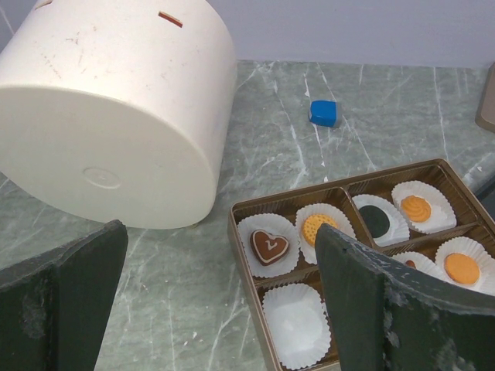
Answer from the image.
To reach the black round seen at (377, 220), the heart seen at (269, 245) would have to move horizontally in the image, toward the right.
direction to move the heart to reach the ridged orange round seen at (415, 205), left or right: right
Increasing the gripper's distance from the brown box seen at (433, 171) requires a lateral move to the left.
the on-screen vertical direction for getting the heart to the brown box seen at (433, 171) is up
